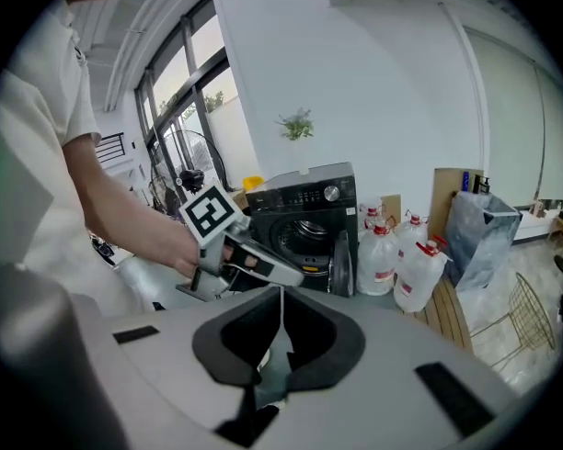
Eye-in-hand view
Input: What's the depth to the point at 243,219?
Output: About 18 centimeters.
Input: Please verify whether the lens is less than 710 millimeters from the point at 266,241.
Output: No.
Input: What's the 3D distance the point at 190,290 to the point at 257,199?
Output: About 64 centimeters.
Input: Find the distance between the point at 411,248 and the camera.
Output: About 68 centimeters.
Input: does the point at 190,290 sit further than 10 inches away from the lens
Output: No.
